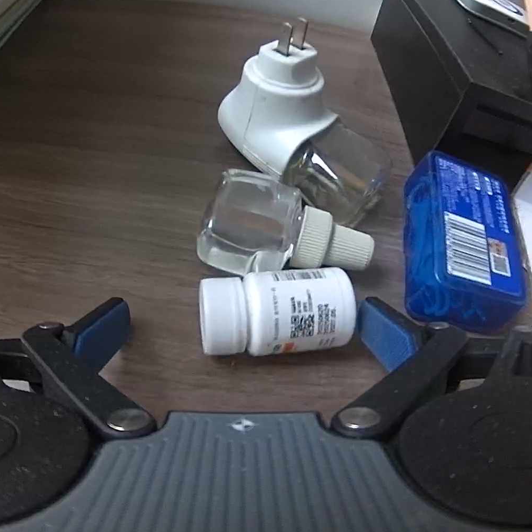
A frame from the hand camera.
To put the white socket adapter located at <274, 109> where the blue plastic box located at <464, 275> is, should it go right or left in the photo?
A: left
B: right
B: right
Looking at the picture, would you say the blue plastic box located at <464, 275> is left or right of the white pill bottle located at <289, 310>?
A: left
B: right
B: right
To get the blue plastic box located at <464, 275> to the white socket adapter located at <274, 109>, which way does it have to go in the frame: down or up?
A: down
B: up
B: up
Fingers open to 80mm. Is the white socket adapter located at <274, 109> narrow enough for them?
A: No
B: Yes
B: Yes
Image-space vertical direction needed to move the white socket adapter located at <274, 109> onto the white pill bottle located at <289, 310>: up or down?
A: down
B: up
A: down
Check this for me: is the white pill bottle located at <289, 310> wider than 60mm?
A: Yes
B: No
B: No
